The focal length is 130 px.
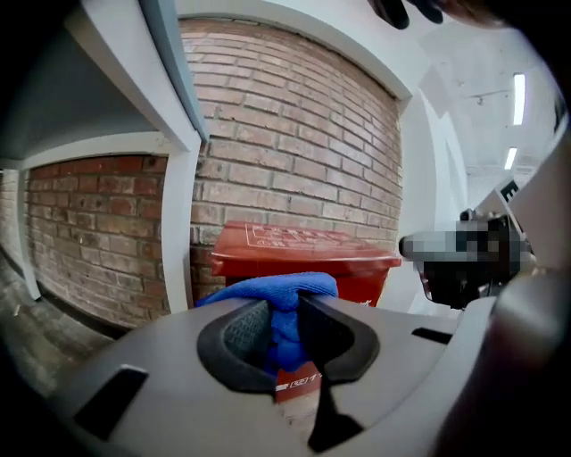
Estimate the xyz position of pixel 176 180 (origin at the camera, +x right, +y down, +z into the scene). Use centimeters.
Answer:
(-22.3, -9.5, 22.3)

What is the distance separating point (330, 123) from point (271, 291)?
0.558m

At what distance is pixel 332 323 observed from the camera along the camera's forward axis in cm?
6.5

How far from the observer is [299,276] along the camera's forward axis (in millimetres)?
100

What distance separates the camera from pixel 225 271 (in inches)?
5.16

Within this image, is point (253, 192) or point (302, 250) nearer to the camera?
point (302, 250)

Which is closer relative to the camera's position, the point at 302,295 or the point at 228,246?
the point at 302,295

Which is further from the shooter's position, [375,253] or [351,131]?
[351,131]

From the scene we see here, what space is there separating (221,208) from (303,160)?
0.282m

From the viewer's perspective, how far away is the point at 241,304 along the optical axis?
0.078 metres

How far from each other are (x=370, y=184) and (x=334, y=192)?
217mm

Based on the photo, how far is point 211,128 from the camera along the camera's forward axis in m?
0.290

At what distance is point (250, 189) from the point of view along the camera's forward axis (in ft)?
1.158

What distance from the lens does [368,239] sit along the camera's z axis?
1.806 ft

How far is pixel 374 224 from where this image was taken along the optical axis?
550mm

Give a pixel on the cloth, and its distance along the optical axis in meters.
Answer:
[281, 300], 0.093 meters

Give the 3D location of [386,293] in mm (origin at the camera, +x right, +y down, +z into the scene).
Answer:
(601, 391, 644)

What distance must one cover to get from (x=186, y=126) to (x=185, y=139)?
0.025 meters

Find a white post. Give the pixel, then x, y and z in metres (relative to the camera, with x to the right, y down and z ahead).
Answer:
[177, 224], at (-0.225, -0.006, 0.239)
